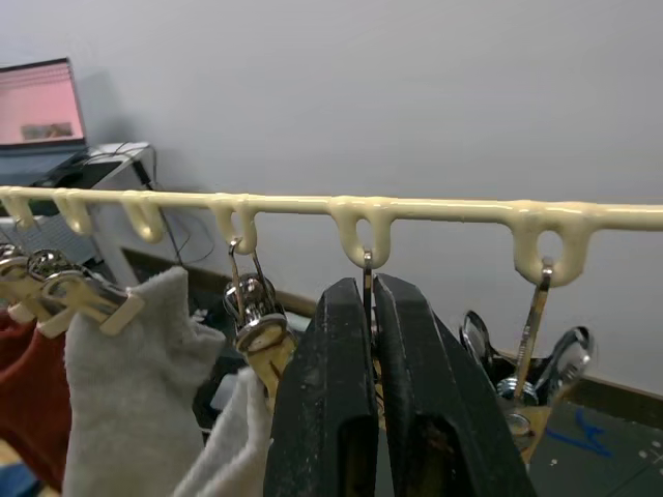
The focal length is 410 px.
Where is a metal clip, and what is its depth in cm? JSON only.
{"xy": [69, 285], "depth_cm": 16.7}
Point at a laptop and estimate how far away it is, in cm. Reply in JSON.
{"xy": [42, 135], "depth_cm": 108.5}
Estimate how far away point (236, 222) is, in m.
0.127
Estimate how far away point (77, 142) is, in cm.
106.9
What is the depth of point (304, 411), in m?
0.061
